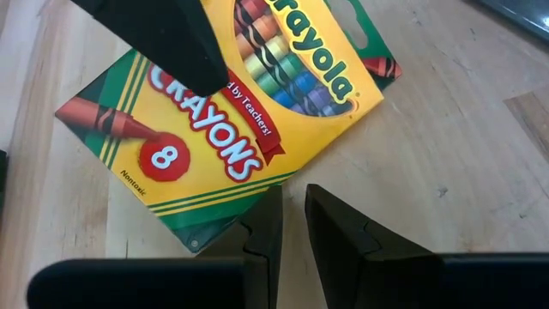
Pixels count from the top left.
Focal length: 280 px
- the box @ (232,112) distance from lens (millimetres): 102
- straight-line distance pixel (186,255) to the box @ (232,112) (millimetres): 60
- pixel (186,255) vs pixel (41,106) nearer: pixel (186,255)
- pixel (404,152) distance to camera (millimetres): 104
